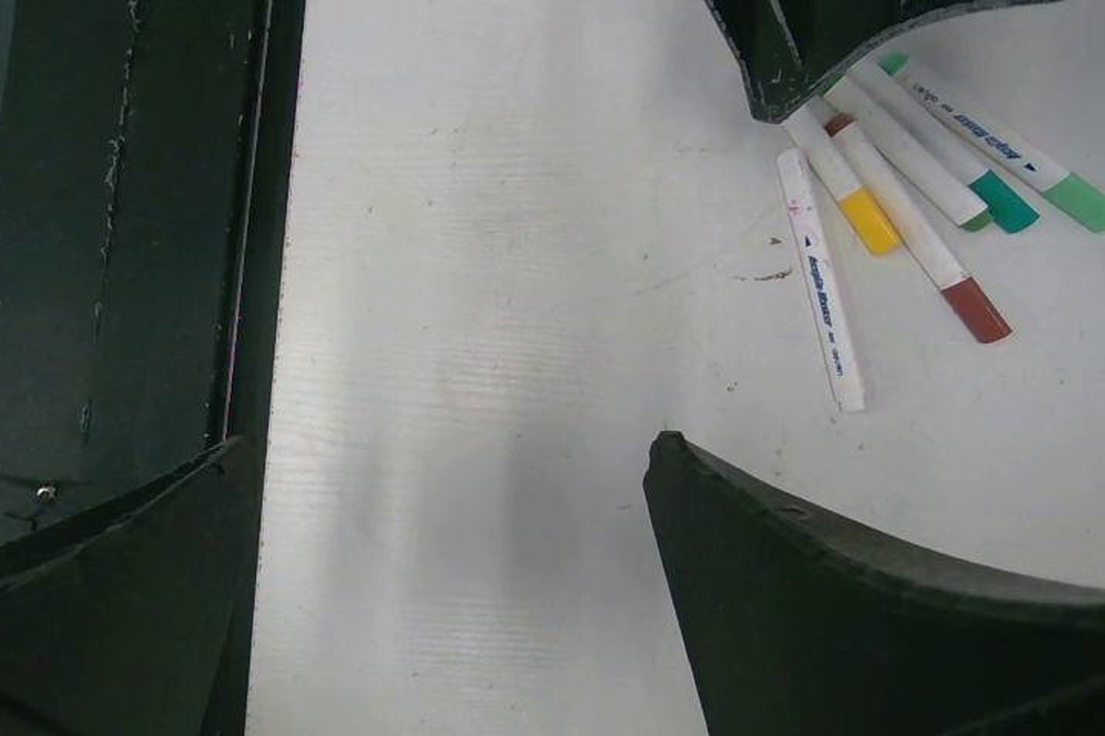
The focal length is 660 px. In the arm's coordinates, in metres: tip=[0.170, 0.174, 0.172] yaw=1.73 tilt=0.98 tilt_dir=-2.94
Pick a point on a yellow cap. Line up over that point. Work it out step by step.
Yellow cap: at (869, 221)
Going straight down, the gripper lands at: (479, 445)
Error right in the image ≈ 0.177 m
Error up in the image ≈ 0.100 m
Image right, in the arm's axes = (cos(yaw), sin(yaw)) = (cos(1.73), sin(1.73)) = (-0.159, 0.987)
Image up, in the arm's axes = (-sin(yaw), cos(yaw)) = (-0.987, -0.159)
Move = error right × image right + error up × image up = 0.177 × (-0.159, 0.987) + 0.100 × (-0.987, -0.159) = (-0.127, 0.159) m
Goal = tip + move = (0.170, 0.174) + (-0.127, 0.159) = (0.043, 0.333) m
Distance to move = √((-0.127)² + 0.159²) = 0.203 m
Lined up already (within 0.02 m)? 0.203 ≥ 0.02, so no
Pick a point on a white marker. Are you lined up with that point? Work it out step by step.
White marker: at (792, 164)
Going straight down, the gripper lands at: (479, 445)
Error right in the image ≈ 0.145 m
Error up in the image ≈ 0.128 m
Image right, in the arm's axes = (cos(yaw), sin(yaw)) = (cos(1.73), sin(1.73)) = (-0.159, 0.987)
Image up, in the arm's axes = (-sin(yaw), cos(yaw)) = (-0.987, -0.159)
Move = error right × image right + error up × image up = 0.145 × (-0.159, 0.987) + 0.128 × (-0.987, -0.159) = (-0.149, 0.123) m
Goal = tip + move = (0.170, 0.174) + (-0.149, 0.123) = (0.021, 0.297) m
Distance to move = √((-0.149)² + 0.123²) = 0.193 m
Lined up (within 0.02 m)? 0.193 ≥ 0.02, so no
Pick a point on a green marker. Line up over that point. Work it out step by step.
Green marker: at (990, 137)
Going straight down, the gripper lands at: (479, 445)
Error right in the image ≈ 0.233 m
Error up in the image ≈ 0.138 m
Image right, in the arm's axes = (cos(yaw), sin(yaw)) = (cos(1.73), sin(1.73)) = (-0.159, 0.987)
Image up, in the arm's axes = (-sin(yaw), cos(yaw)) = (-0.987, -0.159)
Move = error right × image right + error up × image up = 0.233 × (-0.159, 0.987) + 0.138 × (-0.987, -0.159) = (-0.173, 0.208) m
Goal = tip + move = (0.170, 0.174) + (-0.173, 0.208) = (-0.003, 0.382) m
Distance to move = √((-0.173)² + 0.208²) = 0.271 m
Lined up already (within 0.02 m)? 0.271 ≥ 0.02, so no
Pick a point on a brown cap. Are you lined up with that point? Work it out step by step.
Brown cap: at (964, 295)
Going straight down, the gripper lands at: (479, 445)
Error right in the image ≈ 0.216 m
Error up in the image ≈ 0.066 m
Image right, in the arm's axes = (cos(yaw), sin(yaw)) = (cos(1.73), sin(1.73)) = (-0.159, 0.987)
Image up, in the arm's axes = (-sin(yaw), cos(yaw)) = (-0.987, -0.159)
Move = error right × image right + error up × image up = 0.216 × (-0.159, 0.987) + 0.066 × (-0.987, -0.159) = (-0.099, 0.203) m
Goal = tip + move = (0.170, 0.174) + (-0.099, 0.203) = (0.071, 0.377) m
Distance to move = √((-0.099)² + 0.203²) = 0.226 m
Lined up (within 0.02 m)? 0.226 ≥ 0.02, so no
